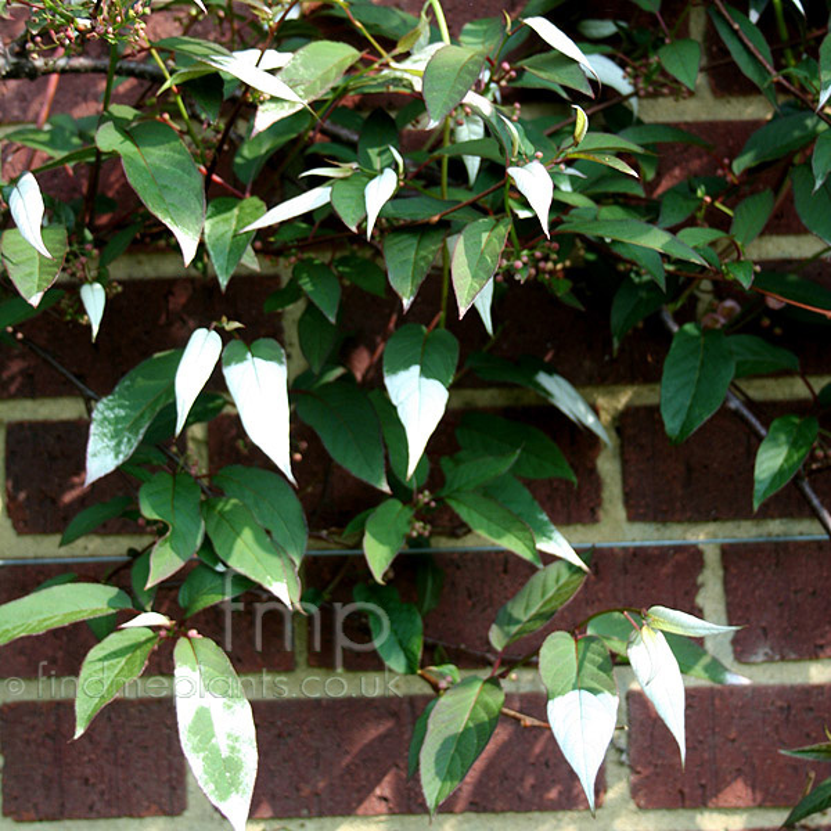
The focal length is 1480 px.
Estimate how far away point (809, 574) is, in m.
0.883
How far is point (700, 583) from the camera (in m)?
0.882
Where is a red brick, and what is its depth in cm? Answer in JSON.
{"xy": [497, 586], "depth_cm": 88.0}
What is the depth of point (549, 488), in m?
0.887
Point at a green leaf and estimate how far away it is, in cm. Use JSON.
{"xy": [581, 701], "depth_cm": 70.8}
